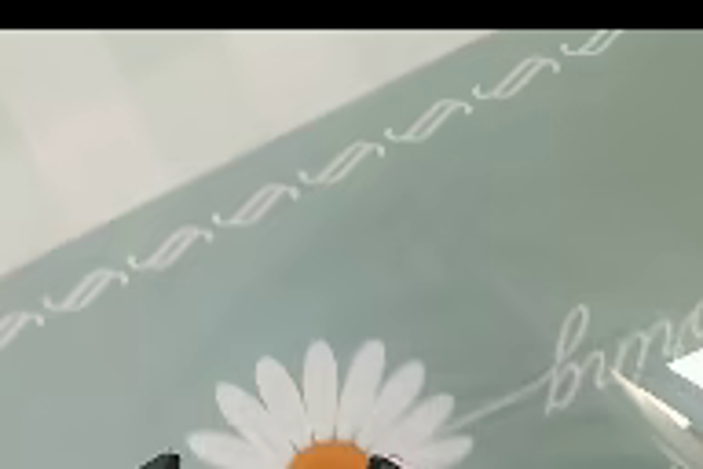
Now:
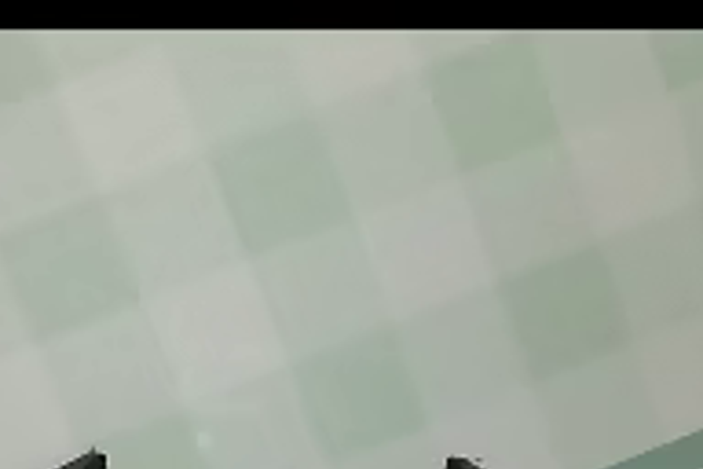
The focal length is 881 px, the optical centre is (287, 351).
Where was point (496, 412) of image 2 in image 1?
out of view
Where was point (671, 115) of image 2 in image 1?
out of view
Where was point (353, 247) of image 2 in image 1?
out of view
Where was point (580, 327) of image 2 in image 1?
out of view
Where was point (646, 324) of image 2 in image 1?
out of view
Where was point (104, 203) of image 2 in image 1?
out of view
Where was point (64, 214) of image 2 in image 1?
out of view
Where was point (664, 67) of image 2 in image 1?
out of view
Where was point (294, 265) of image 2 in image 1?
out of view
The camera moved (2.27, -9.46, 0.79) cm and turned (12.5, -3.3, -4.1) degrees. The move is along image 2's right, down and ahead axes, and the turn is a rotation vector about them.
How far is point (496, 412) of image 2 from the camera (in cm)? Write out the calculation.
In image 1: out of view, so can't triangulate
Depth by eye ≈ 31.2 cm
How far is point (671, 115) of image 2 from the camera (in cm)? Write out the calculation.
In image 1: out of view, so can't triangulate
Depth by eye ≈ 30.5 cm
